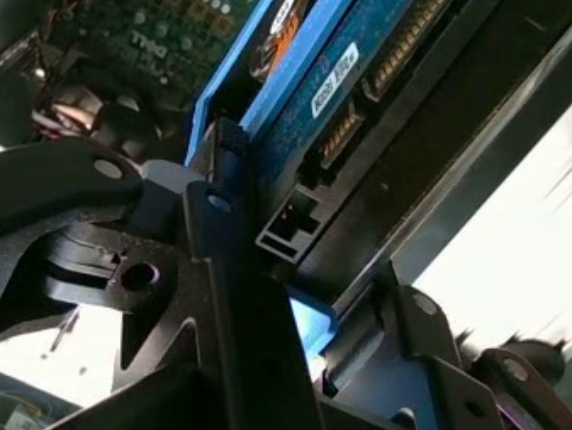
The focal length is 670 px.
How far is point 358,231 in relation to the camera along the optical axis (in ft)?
0.43

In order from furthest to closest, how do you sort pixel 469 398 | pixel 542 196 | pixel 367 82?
1. pixel 542 196
2. pixel 367 82
3. pixel 469 398

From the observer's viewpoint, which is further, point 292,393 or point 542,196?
point 542,196

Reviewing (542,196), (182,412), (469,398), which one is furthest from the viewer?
(542,196)

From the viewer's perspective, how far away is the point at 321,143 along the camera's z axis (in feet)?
0.42

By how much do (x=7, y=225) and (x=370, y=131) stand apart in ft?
0.22

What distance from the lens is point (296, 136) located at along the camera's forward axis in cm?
13.4

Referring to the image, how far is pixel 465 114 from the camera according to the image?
0.12 meters

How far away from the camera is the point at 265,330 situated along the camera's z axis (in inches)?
3.53

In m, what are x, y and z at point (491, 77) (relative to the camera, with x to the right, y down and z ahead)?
(0.035, -0.024, 0.118)

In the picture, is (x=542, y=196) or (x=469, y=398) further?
(x=542, y=196)

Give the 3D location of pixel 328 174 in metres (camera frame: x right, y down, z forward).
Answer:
(0.008, -0.008, 0.128)

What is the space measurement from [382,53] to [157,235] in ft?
0.17

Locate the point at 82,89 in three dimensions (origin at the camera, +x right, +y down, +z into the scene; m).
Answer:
(-0.120, -0.074, 0.390)

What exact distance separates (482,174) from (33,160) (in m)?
0.27

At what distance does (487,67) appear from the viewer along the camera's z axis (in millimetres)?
118

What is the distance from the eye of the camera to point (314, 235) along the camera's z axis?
0.430 ft

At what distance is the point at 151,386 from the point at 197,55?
40.7cm

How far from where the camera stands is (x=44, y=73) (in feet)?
1.37

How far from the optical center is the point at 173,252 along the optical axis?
4.36 inches

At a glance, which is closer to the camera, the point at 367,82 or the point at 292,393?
the point at 292,393

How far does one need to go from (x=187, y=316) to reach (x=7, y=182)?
1.25 inches
